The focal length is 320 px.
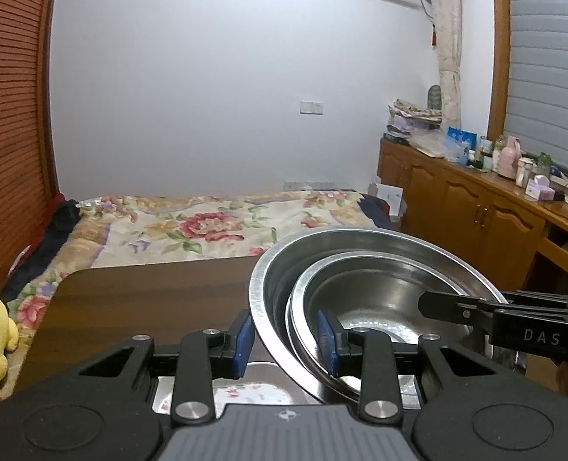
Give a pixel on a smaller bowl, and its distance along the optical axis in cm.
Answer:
[372, 292], 21.6 cm

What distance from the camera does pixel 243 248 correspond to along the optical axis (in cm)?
108.5

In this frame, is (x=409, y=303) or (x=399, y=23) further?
(x=399, y=23)

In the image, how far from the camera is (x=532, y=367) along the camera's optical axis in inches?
11.38

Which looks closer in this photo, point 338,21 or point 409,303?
point 409,303

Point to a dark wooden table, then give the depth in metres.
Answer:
(135,296), 0.404 metres

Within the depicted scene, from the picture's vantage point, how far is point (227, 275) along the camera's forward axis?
46.7cm

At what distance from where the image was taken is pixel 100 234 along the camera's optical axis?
1.056 m

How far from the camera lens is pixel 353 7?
1.817m

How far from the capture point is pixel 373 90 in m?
2.110

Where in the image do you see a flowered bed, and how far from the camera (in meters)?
[209,224], 1.243 meters

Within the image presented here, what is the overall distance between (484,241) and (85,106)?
2.483 m

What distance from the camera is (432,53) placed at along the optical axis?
6.696 ft

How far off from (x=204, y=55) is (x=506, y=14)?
195.1 centimetres

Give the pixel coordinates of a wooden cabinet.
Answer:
[479, 206]

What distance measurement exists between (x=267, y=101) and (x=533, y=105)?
1691mm

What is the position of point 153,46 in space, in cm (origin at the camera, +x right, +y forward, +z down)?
(-83.3, 167.3, -118.2)

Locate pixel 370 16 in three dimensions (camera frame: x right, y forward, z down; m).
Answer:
(0.615, 1.866, -1.554)

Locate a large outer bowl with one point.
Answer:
[273,280]

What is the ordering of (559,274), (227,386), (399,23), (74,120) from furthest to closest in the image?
(399,23), (74,120), (559,274), (227,386)

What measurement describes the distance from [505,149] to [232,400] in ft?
5.840

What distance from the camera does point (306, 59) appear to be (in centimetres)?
193.6

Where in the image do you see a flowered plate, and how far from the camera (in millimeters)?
[242, 395], 258 millimeters
